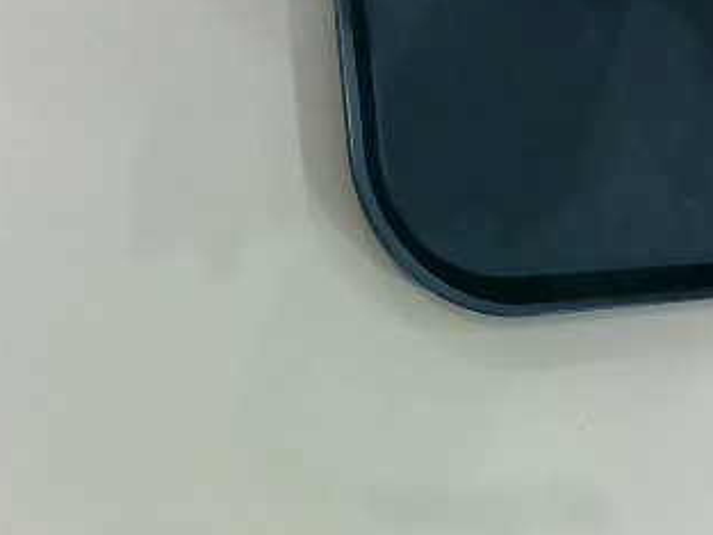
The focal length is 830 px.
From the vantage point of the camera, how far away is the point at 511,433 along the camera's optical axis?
0.304m

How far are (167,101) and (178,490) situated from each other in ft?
0.436

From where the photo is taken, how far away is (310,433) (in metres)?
0.282

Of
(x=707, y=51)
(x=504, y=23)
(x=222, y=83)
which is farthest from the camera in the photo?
(x=707, y=51)

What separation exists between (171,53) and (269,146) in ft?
0.156

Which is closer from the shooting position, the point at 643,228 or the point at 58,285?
the point at 58,285

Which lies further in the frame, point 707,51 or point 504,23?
point 707,51

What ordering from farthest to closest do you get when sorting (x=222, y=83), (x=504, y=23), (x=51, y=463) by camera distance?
(x=504, y=23), (x=222, y=83), (x=51, y=463)

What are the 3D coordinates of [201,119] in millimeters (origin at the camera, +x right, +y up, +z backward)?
(-52, 51, -276)

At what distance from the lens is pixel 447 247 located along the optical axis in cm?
29.4

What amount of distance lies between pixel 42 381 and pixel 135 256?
0.052 meters

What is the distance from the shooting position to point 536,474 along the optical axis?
12.06 inches

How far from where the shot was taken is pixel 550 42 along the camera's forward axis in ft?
1.020

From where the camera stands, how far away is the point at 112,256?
26.6 cm

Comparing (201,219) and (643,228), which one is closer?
(201,219)

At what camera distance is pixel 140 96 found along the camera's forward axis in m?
0.271

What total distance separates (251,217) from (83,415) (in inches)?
3.45

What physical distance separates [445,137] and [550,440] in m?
0.122

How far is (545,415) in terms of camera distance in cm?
30.8

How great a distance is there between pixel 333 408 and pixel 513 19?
0.535ft

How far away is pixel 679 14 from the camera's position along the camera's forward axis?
0.331m

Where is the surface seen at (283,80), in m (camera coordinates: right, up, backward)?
(-0.025, 0.066, -0.285)

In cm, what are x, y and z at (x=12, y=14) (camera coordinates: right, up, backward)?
(-11.7, 9.1, -26.0)
